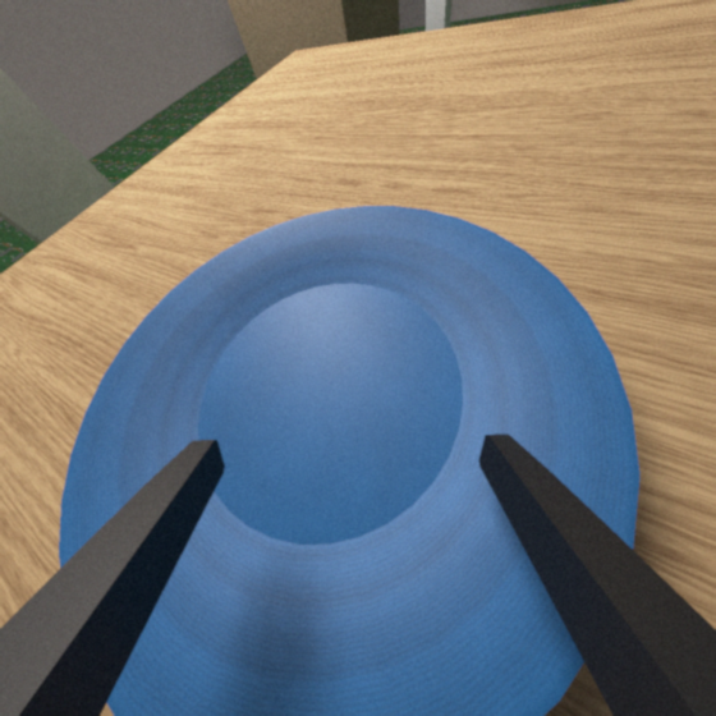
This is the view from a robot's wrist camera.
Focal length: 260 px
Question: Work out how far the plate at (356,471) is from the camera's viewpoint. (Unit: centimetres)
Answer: 11.8

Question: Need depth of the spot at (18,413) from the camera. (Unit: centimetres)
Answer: 18.2

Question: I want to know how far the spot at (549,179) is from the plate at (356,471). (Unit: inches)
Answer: 9.4

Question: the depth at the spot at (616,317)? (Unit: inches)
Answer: 5.2

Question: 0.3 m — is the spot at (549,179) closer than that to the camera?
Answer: Yes

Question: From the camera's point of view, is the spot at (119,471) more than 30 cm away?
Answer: No

